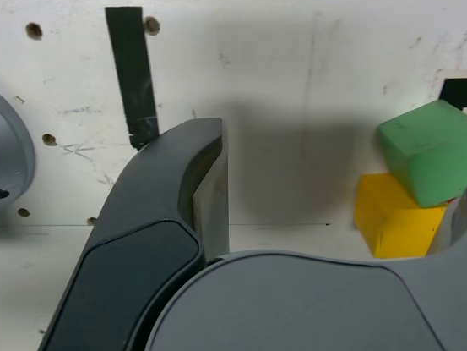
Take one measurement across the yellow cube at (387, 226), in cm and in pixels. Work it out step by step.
Actual size ≈ 4.7 cm
Endpoints: (374, 256), (405, 190)
Size in pixels = √((405 − 374)² + (256 − 190)²) = 73 px
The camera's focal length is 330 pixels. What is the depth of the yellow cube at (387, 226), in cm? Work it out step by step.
Distance = focal length × actual size ÷ size in pixels = 330 × 4.7 ÷ 73 = 21.2 cm
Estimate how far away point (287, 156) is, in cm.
21.9
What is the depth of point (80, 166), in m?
0.222
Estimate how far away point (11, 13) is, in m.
0.172
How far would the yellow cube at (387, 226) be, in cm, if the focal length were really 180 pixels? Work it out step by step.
Distance = focal length × actual size ÷ size in pixels = 180 × 4.7 ÷ 73 = 11.6 cm
